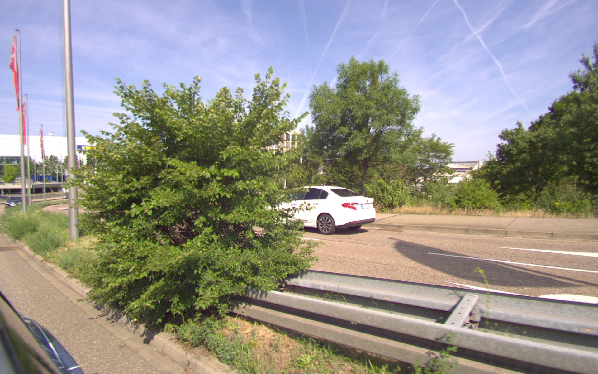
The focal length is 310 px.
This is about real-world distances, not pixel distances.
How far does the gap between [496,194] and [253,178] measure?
38.7ft

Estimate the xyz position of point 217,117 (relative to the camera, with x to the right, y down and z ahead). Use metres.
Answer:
(-0.80, -0.69, 3.24)

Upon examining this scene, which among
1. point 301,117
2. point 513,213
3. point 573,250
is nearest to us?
point 301,117

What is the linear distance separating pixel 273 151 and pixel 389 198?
5.82 m

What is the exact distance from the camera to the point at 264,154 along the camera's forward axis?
343 centimetres

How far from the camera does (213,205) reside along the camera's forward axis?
3550mm

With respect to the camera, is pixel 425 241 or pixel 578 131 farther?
pixel 578 131

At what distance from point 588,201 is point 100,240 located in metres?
14.7

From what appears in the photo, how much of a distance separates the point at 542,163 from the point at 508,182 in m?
1.91

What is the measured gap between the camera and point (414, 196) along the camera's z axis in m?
15.2

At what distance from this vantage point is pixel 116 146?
3803 millimetres

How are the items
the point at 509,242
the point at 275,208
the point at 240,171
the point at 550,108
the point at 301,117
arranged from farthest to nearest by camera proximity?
1. the point at 550,108
2. the point at 509,242
3. the point at 301,117
4. the point at 275,208
5. the point at 240,171

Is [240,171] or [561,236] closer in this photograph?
[240,171]

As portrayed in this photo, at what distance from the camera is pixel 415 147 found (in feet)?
48.3

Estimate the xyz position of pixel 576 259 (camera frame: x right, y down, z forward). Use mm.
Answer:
(5124, 1297, 5654)

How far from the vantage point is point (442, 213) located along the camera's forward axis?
495 inches

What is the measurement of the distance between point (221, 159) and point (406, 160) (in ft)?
39.6

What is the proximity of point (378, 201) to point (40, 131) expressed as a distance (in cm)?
5388

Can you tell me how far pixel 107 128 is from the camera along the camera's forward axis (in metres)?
3.39

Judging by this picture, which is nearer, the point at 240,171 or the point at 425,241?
the point at 240,171

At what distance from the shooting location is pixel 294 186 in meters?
3.83

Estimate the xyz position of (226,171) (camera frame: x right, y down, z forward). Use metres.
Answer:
(-0.76, -0.16, 3.49)

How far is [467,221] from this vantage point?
1024 centimetres
